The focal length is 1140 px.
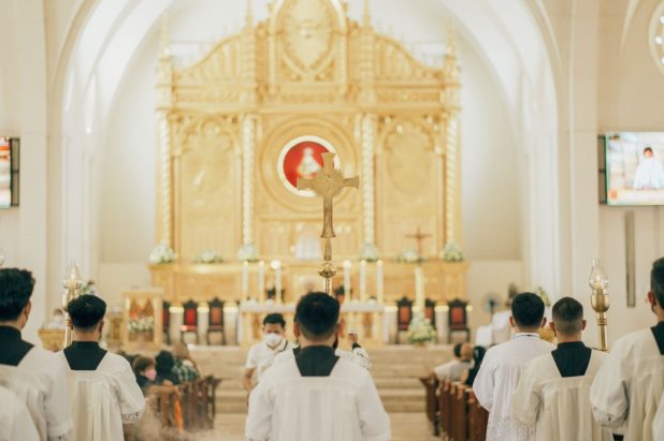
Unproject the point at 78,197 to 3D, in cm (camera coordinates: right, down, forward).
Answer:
(-516, -46, 2331)

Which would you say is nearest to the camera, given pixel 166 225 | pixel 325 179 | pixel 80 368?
pixel 80 368

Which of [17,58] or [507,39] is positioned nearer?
[17,58]

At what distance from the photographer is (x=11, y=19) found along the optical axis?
62.3 ft

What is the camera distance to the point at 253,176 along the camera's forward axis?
79.9 feet

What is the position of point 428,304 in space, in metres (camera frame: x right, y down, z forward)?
(1.97, 1.71, 23.39)

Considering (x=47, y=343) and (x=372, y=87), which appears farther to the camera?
(x=372, y=87)

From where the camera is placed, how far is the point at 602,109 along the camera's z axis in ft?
63.7

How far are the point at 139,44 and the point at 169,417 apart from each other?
14.8 meters

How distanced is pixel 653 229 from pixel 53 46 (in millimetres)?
10781

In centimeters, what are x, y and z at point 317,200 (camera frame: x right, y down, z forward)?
(-31, -44, 2467)

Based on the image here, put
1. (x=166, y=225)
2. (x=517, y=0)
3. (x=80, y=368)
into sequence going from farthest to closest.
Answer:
(x=166, y=225) → (x=517, y=0) → (x=80, y=368)

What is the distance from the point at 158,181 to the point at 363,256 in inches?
188

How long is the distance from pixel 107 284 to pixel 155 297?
425 centimetres

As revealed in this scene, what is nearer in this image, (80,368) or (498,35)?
(80,368)

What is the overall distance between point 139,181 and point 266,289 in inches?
178

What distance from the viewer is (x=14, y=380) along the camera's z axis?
5.64 m

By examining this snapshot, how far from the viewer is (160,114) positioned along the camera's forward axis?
79.5 ft

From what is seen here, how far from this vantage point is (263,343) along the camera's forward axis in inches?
423

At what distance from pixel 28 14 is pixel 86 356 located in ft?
43.3

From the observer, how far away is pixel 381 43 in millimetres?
24500

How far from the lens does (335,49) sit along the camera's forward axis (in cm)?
2445

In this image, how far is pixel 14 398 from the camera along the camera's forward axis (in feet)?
17.3
